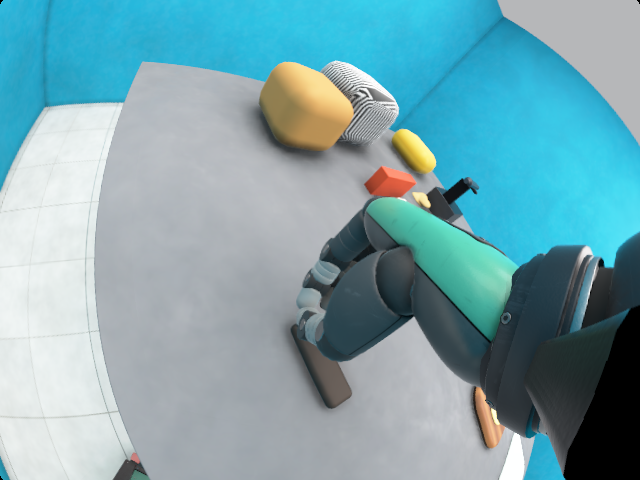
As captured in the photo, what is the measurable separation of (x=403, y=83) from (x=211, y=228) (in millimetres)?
2635

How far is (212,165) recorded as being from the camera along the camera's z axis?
29.9 centimetres

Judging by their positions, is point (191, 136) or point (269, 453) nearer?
point (269, 453)

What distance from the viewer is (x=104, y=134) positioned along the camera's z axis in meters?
0.925

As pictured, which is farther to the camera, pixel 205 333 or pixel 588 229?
pixel 588 229

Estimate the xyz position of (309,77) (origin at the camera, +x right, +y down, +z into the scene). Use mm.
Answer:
(-18, -279, 346)

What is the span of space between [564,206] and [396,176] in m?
2.253

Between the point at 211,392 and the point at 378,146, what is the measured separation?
0.755 m

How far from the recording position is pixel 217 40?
1100 mm

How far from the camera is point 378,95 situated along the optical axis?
443mm

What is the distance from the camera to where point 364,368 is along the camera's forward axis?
25.7cm

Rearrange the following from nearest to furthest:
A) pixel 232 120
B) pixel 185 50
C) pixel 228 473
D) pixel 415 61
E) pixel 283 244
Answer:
pixel 228 473, pixel 283 244, pixel 232 120, pixel 185 50, pixel 415 61

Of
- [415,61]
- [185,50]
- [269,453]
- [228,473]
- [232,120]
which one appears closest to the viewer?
[228,473]

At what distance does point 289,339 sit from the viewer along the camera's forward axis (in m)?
0.231

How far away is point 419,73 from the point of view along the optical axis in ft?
6.450

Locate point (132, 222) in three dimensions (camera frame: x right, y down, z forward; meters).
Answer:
(-0.196, -0.018, 0.197)

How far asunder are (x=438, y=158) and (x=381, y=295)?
2751 millimetres

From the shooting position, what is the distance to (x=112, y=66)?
83.4 centimetres

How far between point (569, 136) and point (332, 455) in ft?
9.077

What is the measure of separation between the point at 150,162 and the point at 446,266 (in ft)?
1.079

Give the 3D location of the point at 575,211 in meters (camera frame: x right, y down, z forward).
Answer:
(2.309, -0.258, 1.264)

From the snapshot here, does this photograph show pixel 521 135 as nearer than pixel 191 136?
No

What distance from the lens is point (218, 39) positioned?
1097 mm
